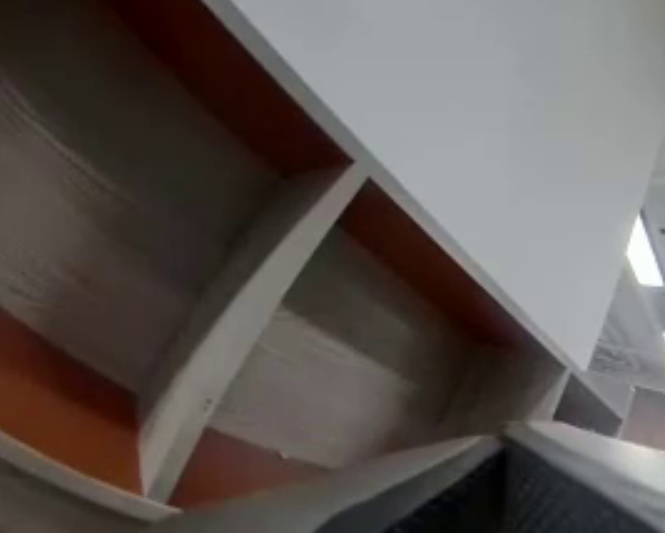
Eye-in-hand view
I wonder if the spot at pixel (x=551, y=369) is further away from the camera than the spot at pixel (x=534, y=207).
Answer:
no
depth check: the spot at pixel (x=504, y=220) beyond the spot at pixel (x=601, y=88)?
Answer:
no
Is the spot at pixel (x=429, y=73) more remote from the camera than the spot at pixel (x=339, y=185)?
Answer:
yes
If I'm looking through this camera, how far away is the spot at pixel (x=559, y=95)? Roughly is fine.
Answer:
479 mm
